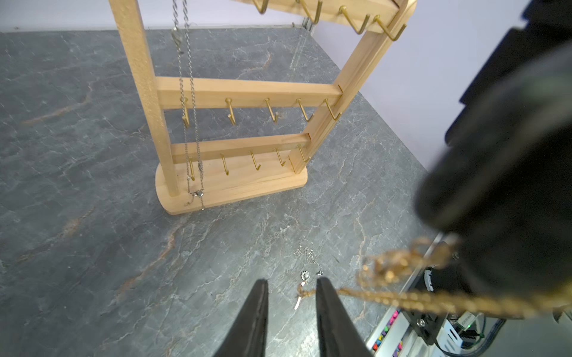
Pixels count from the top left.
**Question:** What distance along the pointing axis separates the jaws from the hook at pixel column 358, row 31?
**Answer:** around 12.6 centimeters

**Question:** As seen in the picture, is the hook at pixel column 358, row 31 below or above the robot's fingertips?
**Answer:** above

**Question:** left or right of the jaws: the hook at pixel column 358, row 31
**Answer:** right

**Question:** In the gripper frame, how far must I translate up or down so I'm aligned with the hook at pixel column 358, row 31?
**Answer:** 11.2 centimeters up

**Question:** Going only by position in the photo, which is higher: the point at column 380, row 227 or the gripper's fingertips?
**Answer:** the point at column 380, row 227

